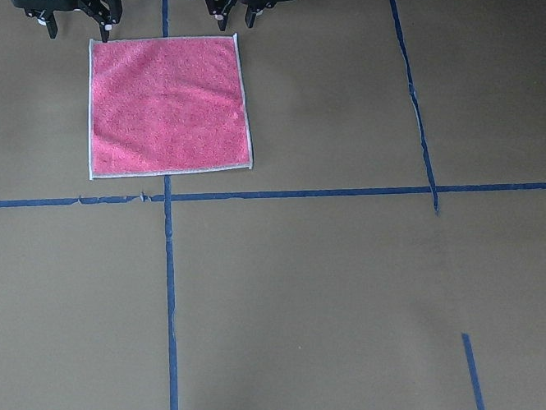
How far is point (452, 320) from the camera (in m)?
0.780
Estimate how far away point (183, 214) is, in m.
0.820
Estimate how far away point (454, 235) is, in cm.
83.0
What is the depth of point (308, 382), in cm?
74.2
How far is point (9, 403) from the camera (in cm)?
71.8
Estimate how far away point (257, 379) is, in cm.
73.6
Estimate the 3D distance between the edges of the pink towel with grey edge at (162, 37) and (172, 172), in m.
0.233
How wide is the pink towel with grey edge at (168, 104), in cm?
24.5
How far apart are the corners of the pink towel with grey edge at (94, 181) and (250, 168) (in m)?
0.235
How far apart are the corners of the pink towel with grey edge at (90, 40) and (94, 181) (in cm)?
24.1
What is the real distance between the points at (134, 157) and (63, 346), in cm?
27.8
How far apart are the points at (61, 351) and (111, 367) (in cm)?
6.9
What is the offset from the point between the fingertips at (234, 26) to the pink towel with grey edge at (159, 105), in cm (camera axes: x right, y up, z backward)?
-11.9, -13.0, 3.7
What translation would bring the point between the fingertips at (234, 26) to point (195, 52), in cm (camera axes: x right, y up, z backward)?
-6.4, -4.2, -0.5
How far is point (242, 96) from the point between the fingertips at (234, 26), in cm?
11.7
